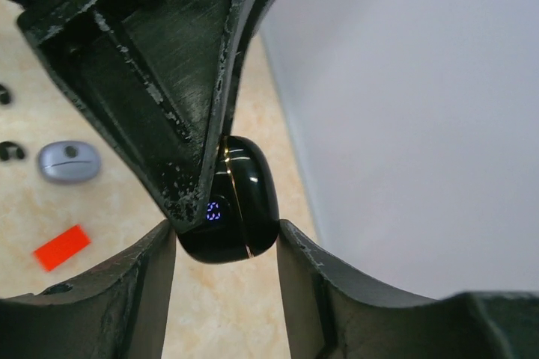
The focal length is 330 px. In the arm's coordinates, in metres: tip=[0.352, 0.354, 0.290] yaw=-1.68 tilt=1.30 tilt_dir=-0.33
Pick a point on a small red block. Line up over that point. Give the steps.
Small red block: at (55, 252)
Going straight down, the gripper lands at: (226, 226)
Error right in the picture ≈ -0.022 m
Error up in the picture ≈ 0.014 m (measured in the arm's xy plane; from this camera angle, the point appears below the landing spot)
Picture right, in the arm's axes = (cos(yaw), sin(yaw)) = (cos(-1.68), sin(-1.68)) = (-0.109, -0.994)
Picture up, in the arm's axes = (-sin(yaw), cos(yaw)) = (0.994, -0.109)
Move = error right × picture right + error up × picture up = -0.022 × (-0.109, -0.994) + 0.014 × (0.994, -0.109) = (0.016, 0.020) m
Goal = tip + move = (0.352, 0.354) + (0.016, 0.020) = (0.368, 0.374) m
Distance to move = √(0.016² + 0.020²) = 0.026 m
Already lined up (within 0.02 m)? 0.026 ≥ 0.02, so no
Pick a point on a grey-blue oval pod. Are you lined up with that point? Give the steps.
Grey-blue oval pod: at (68, 158)
Going straight down, the gripper lands at: (226, 226)
Error right in the picture ≈ -0.030 m
Error up in the picture ≈ 0.109 m
Picture right, in the arm's axes = (cos(yaw), sin(yaw)) = (cos(-1.68), sin(-1.68)) = (-0.109, -0.994)
Picture up, in the arm's axes = (-sin(yaw), cos(yaw)) = (0.994, -0.109)
Move = error right × picture right + error up × picture up = -0.030 × (-0.109, -0.994) + 0.109 × (0.994, -0.109) = (0.112, 0.018) m
Goal = tip + move = (0.352, 0.354) + (0.112, 0.018) = (0.464, 0.372) m
Distance to move = √(0.112² + 0.018²) = 0.113 m
Lined up (within 0.02 m)? 0.113 ≥ 0.02, so no
